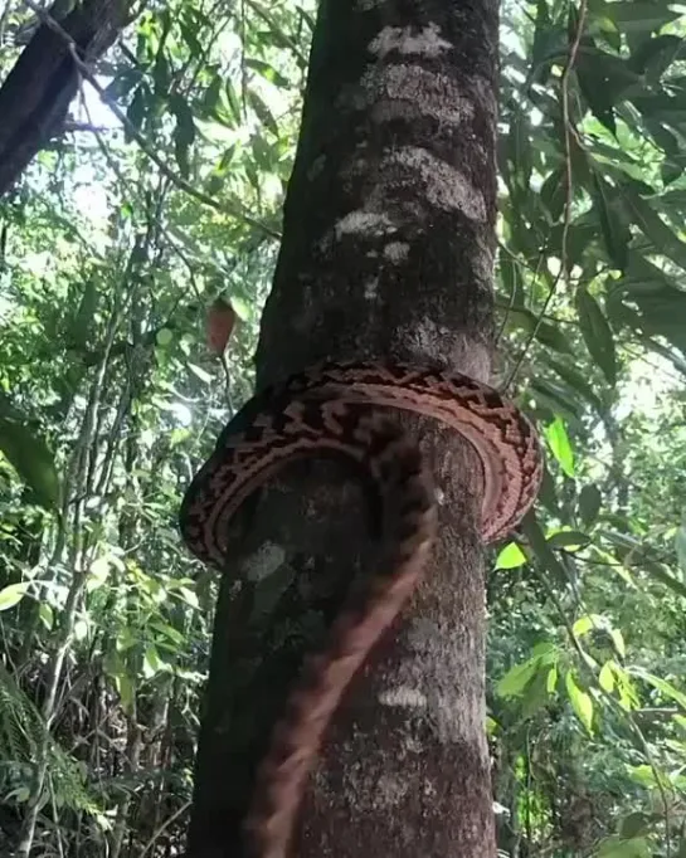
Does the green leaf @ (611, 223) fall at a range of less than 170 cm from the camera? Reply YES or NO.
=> NO.
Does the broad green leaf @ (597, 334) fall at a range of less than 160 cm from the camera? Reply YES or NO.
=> NO.
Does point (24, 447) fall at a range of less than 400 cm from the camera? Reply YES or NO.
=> YES.
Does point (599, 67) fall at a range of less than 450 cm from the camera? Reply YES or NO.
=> YES.
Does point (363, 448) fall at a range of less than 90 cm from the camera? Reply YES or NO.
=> NO.
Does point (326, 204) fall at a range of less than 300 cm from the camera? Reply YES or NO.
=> YES.
